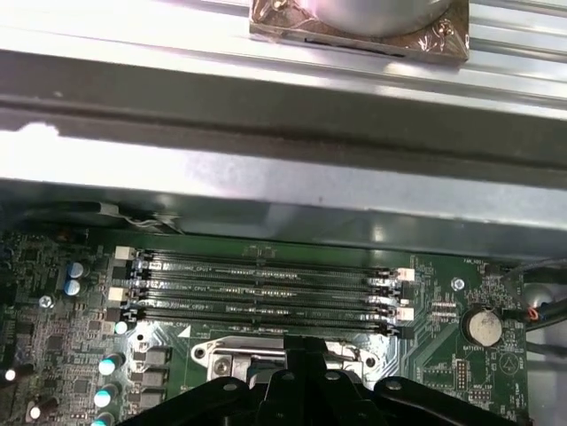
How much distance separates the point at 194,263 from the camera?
0.640 ft

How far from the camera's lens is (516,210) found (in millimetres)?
57

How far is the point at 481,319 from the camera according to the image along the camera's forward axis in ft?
0.663

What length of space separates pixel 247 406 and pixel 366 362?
0.115 meters

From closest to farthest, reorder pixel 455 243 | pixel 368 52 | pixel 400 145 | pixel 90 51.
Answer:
pixel 400 145 → pixel 455 243 → pixel 90 51 → pixel 368 52

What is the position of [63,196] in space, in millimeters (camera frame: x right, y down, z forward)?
(-83, -8, 132)

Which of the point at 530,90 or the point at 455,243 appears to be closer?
the point at 455,243

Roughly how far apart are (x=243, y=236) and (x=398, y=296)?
0.298 feet

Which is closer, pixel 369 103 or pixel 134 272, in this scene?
pixel 369 103

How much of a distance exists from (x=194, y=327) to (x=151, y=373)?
0.099 ft

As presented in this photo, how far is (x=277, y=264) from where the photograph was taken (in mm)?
199

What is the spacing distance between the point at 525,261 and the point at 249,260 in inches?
6.27

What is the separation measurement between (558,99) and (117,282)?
0.327m

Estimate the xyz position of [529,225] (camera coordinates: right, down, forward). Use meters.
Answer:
(0.041, 0.001, 0.057)

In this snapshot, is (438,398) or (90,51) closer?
(438,398)

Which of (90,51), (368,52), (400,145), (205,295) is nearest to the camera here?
(400,145)

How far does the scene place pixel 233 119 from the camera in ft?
0.172

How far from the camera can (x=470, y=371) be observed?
0.666ft

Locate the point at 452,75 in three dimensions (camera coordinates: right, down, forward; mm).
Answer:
(126, -105, 257)

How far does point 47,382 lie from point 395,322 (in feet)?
0.608

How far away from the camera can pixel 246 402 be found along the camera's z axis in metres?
0.103

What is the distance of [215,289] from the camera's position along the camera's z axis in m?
0.194

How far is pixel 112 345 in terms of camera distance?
0.609 ft
